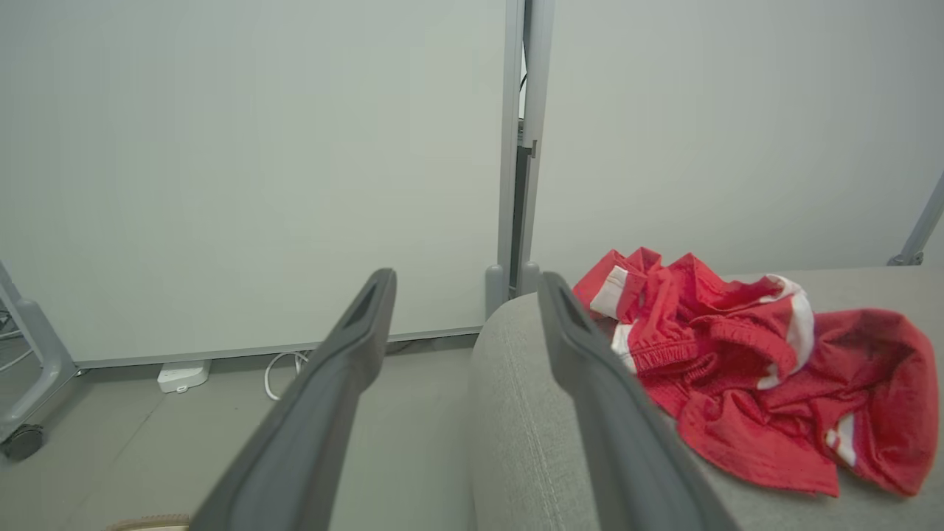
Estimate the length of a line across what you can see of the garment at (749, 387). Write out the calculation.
True span ≈ 14.6 cm
Endpoints: (729, 472), (777, 276)
Span in the image = √((777 − 729)² + (472 − 276)²) = 202 px
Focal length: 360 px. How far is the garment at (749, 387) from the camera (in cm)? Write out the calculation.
Depth = focal length × true span / span in the image = 360 × 14.6 / 202 = 26.0 cm
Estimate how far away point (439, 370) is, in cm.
84.9
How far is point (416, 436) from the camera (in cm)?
69.6
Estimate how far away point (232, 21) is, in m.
0.530
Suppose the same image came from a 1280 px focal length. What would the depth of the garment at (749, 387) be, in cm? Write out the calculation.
Depth = focal length × true span / span in the image = 1280 × 14.6 / 202 = 92.5 cm
